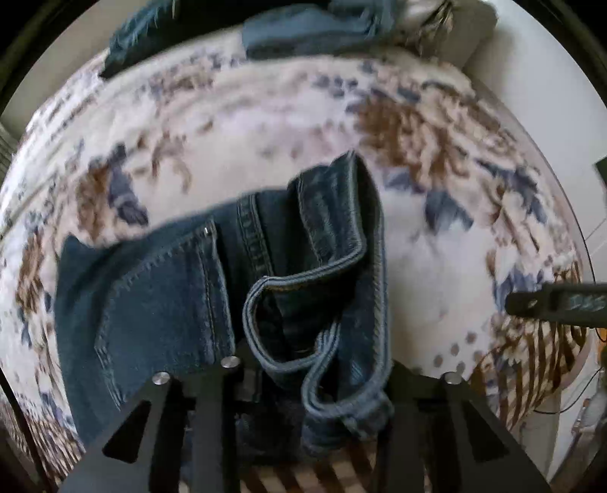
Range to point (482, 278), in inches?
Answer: 6.9 inches
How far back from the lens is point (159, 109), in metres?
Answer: 0.239 metres
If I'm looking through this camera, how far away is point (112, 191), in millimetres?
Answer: 205 millimetres
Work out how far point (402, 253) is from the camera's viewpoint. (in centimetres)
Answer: 18.2 centimetres
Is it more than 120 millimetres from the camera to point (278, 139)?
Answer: yes
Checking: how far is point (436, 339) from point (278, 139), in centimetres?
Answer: 23.9 centimetres
